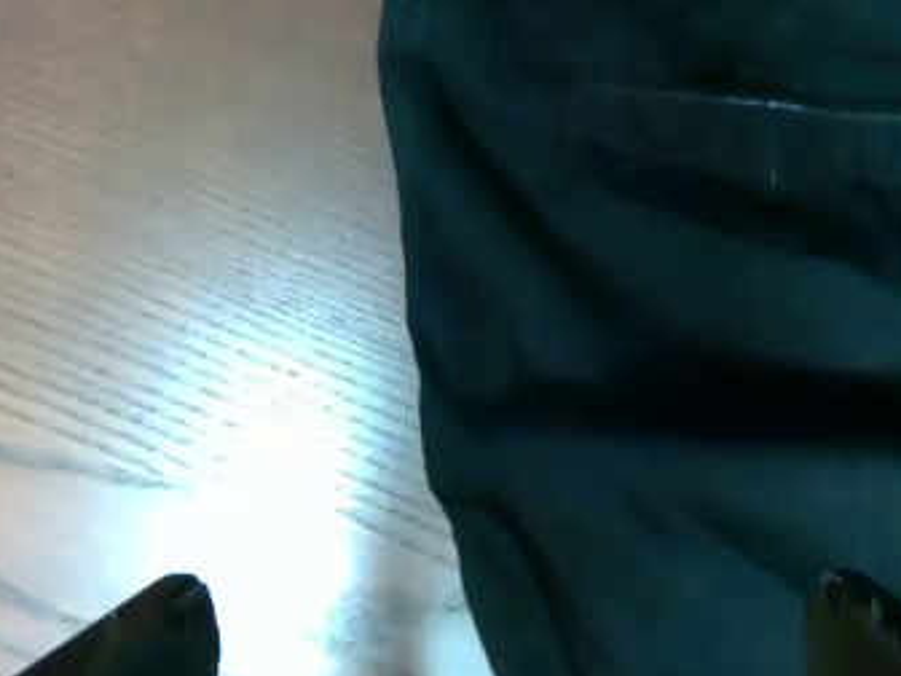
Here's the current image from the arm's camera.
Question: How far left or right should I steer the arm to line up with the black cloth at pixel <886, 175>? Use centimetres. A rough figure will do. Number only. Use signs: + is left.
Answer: -13

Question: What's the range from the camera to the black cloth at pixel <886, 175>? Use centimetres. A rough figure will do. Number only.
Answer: 29

